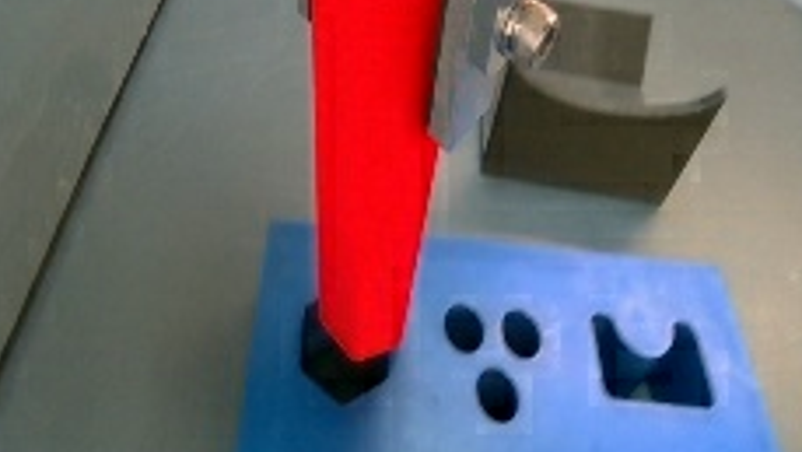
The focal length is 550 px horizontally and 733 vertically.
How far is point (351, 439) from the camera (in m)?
0.227
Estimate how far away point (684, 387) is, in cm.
26.4
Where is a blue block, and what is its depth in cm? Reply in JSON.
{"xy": [590, 425], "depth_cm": 23.4}
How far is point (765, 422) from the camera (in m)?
0.238
